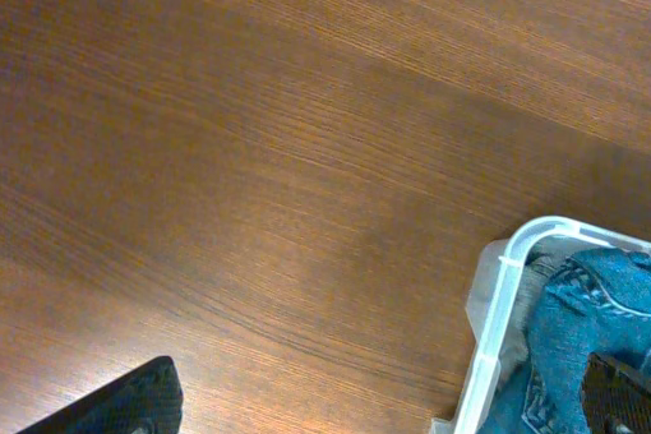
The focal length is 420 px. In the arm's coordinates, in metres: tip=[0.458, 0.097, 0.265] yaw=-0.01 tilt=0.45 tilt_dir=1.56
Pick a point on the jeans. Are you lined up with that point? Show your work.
Jeans: pixel (626, 308)
Spot straight below the gripper: (382, 266)
Offset right in the image ≈ 0.141 m
Offset up in the image ≈ -0.010 m
Image right, in the arm's axes = (cos(yaw), sin(yaw)) = (cos(-0.01), sin(-0.01)) = (1.000, -0.010)
Image up, in the arm's axes = (-sin(yaw), cos(yaw)) = (0.010, 1.000)
Move = offset right * image right + offset up * image up = 0.141 * (1.000, -0.010) + (-0.010) * (0.010, 1.000) = (0.141, -0.011) m
Target = tip + move = (0.458, 0.097) + (0.141, -0.011) = (0.599, 0.086) m
Distance to move = sqrt(0.141^2 + (-0.011)^2) = 0.141 m
Lined up (within 0.02 m)? 0.141 >= 0.02, so no
